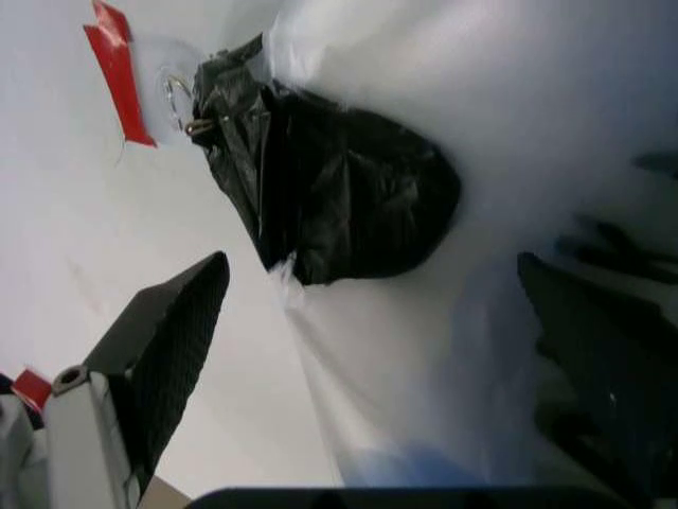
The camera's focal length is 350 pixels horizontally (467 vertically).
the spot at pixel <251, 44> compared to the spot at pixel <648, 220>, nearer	the spot at pixel <648, 220>
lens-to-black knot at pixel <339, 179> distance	12 centimeters
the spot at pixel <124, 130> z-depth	22 centimeters
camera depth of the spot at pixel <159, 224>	26 centimeters
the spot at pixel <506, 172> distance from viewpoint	12 centimeters
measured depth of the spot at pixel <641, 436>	7 centimeters
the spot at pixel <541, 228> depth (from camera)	13 centimeters
